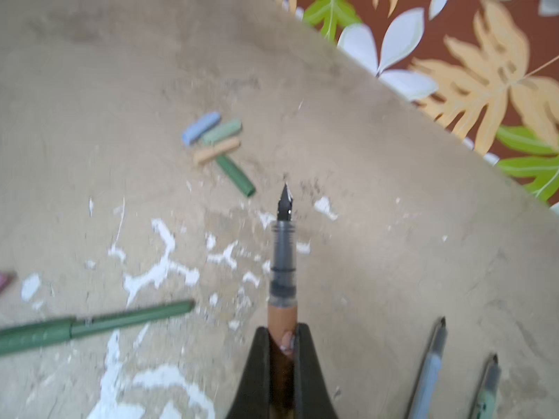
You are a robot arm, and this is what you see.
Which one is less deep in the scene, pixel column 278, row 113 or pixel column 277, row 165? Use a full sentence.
In this photo, of pixel column 278, row 113 and pixel column 277, row 165, the one closer to the camera is pixel column 277, row 165.

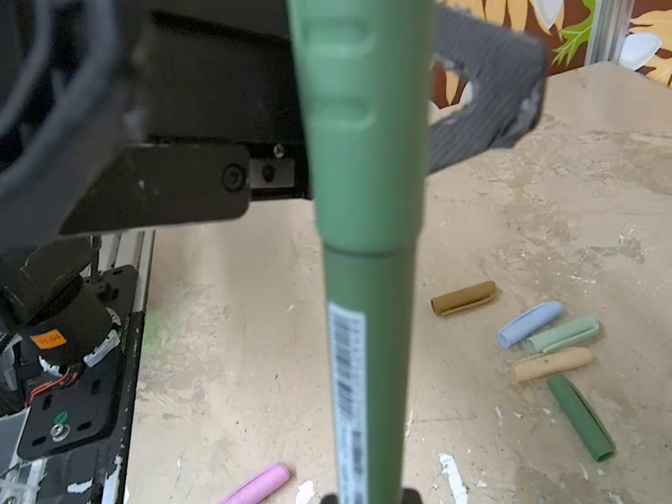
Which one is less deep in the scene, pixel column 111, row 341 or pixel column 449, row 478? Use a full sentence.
In this photo, of pixel column 111, row 341 and pixel column 449, row 478, the one closer to the camera is pixel column 449, row 478.

